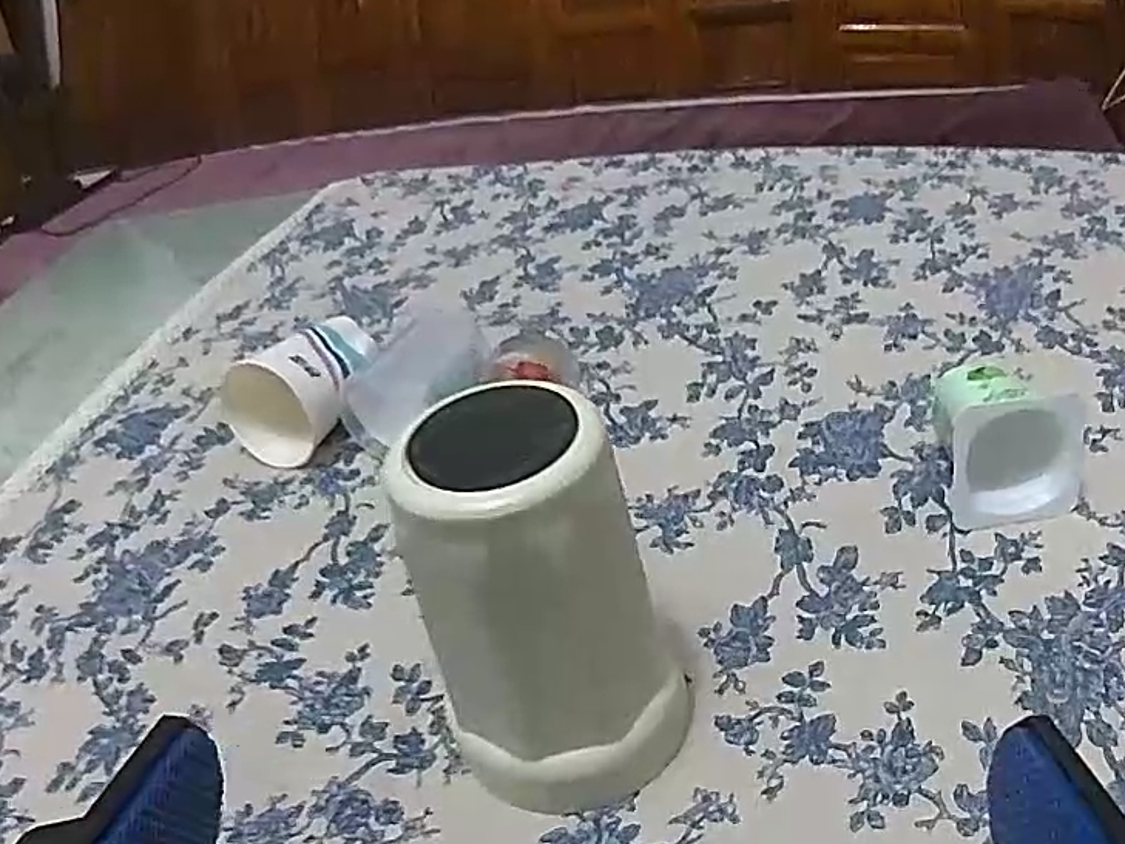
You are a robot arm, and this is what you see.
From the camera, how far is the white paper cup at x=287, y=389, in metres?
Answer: About 0.514 m.
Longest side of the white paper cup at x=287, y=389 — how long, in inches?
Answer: Somewhere around 3.8 in.
